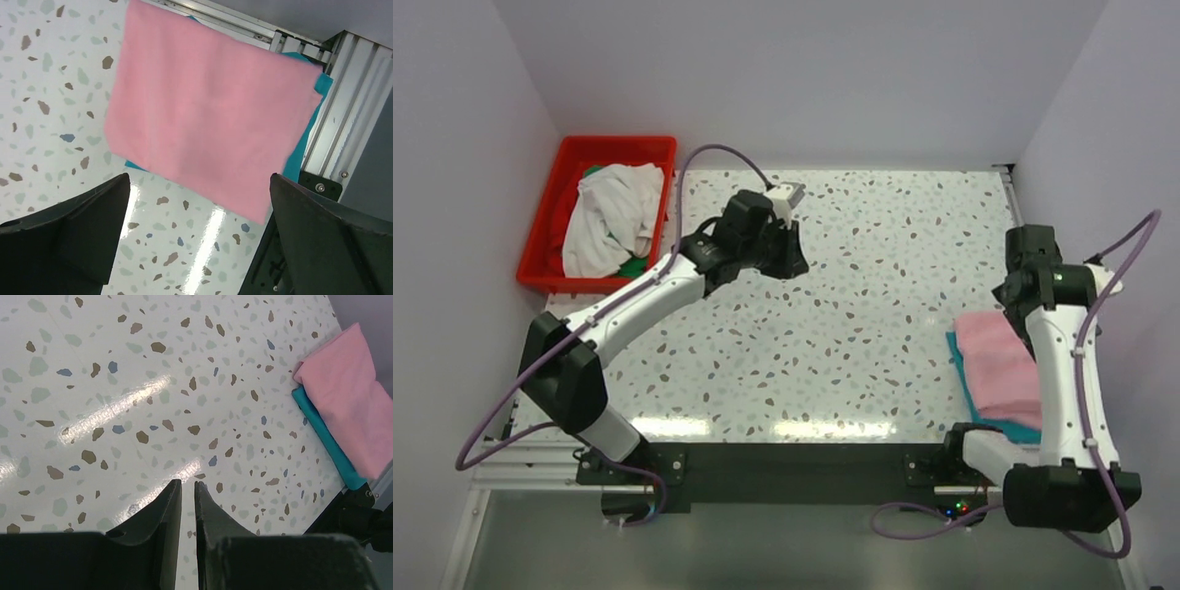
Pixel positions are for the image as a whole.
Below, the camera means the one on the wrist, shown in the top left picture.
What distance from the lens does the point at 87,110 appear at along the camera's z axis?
34.5 cm

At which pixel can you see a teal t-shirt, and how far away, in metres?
[304, 144], 0.326 metres

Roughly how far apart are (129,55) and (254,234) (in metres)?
0.311

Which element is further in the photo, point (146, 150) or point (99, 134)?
point (99, 134)

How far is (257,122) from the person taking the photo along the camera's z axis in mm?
283

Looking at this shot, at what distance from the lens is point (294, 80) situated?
26.6 centimetres

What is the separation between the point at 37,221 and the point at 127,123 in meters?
0.247

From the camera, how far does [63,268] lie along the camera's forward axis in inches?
3.07

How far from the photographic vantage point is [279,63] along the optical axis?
26.5 centimetres

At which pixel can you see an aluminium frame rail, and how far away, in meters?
(345, 117), 0.343 meters

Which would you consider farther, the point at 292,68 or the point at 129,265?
the point at 129,265

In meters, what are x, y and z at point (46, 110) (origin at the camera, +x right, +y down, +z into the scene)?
(-0.223, -0.058, 0.344)

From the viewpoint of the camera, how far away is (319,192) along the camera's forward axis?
1.171ft

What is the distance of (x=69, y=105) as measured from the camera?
343mm

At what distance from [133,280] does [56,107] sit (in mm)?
293

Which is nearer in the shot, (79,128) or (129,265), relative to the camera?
(79,128)

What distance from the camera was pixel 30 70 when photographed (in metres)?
0.335

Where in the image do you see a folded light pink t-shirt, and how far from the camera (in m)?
(202, 104), 0.290 m

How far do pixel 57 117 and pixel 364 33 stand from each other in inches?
17.16

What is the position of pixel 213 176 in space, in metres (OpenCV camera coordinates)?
(0.015, 0.030, 0.295)
